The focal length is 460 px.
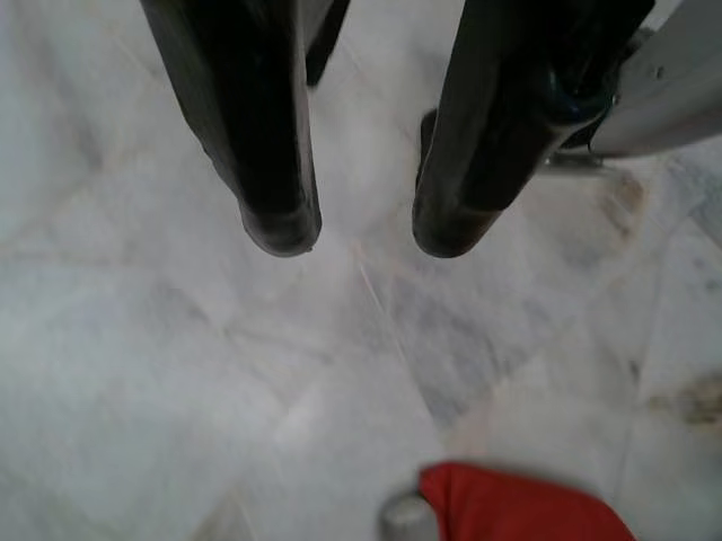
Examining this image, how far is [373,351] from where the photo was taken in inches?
25.19

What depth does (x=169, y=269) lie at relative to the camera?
61.8cm

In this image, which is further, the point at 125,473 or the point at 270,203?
the point at 125,473

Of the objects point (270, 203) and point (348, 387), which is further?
point (348, 387)

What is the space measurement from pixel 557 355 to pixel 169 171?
608 mm

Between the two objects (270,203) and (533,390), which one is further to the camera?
(533,390)

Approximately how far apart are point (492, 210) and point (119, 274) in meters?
0.634

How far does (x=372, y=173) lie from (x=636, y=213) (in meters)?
0.415

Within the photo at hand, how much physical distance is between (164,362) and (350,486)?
0.985ft

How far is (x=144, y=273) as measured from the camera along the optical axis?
0.613 meters

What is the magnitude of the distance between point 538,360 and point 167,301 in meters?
0.532

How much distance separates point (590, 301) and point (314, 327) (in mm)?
421

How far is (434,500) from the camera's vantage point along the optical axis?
0.593 metres

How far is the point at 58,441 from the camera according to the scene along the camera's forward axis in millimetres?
596

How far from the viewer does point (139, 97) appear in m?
0.616

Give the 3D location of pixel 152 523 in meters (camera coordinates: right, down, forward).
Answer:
(-0.271, 0.336, 0.596)

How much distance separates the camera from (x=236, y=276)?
62.5 cm

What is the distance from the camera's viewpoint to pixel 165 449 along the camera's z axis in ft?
2.002

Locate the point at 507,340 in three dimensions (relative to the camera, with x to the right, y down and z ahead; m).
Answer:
(0.211, 0.108, 0.657)

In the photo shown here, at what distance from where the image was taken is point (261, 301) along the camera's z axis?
626 mm

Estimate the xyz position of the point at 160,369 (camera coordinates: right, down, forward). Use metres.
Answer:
(-0.269, 0.139, 0.615)
